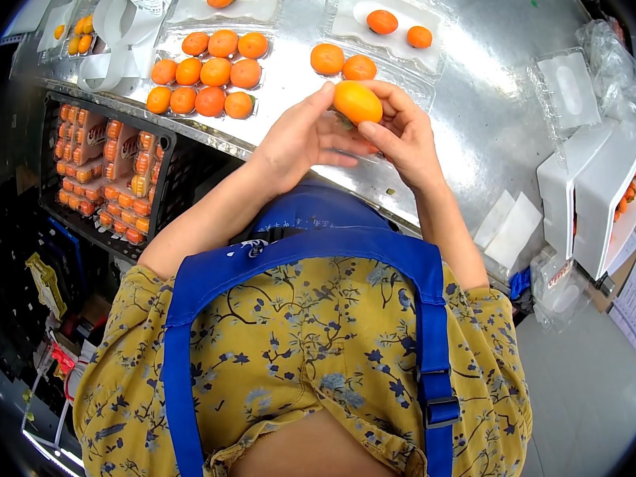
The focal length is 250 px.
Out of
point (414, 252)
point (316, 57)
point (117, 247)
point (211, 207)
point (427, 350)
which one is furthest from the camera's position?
point (117, 247)

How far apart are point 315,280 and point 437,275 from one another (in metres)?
0.103

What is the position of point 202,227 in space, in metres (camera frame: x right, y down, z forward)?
(-0.117, -0.011, 0.230)

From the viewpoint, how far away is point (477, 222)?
49.1 centimetres

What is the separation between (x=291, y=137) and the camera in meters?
0.198

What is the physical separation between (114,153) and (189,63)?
0.905 feet

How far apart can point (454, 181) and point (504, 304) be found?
0.291 m

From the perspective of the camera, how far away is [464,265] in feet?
0.876

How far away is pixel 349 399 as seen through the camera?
145 millimetres

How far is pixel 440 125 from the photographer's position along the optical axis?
38.3 centimetres

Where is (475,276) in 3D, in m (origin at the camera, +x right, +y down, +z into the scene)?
(0.205, 0.050, 0.270)

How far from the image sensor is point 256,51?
29.4cm

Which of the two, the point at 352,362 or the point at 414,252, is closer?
the point at 352,362

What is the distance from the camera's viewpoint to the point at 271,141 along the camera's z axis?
0.203m

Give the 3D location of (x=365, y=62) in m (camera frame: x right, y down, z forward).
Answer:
(0.071, -0.263, 0.292)

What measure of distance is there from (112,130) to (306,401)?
1.928ft

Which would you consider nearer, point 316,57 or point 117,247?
point 316,57

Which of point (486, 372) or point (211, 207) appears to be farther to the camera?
point (211, 207)

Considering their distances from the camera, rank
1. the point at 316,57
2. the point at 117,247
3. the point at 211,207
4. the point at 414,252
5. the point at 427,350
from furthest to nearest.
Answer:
1. the point at 117,247
2. the point at 316,57
3. the point at 211,207
4. the point at 414,252
5. the point at 427,350

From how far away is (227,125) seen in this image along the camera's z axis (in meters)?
0.381

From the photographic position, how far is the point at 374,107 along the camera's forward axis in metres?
0.191

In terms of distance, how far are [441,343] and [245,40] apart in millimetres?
450

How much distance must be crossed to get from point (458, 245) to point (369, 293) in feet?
0.522
